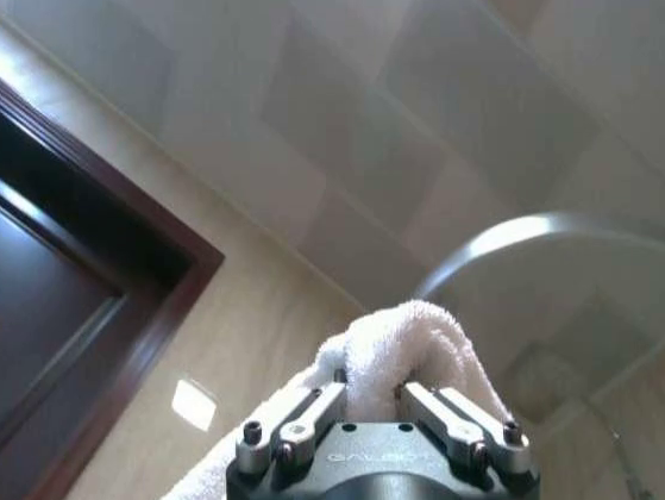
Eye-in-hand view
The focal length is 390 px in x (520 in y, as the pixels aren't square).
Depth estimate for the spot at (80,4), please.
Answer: I'd say 52.3 in.
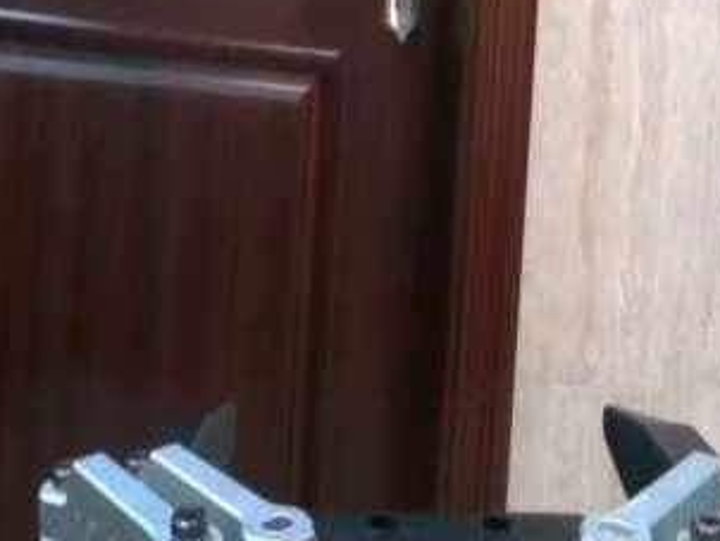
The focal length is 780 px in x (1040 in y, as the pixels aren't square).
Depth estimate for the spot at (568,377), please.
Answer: I'd say 33.6 in.
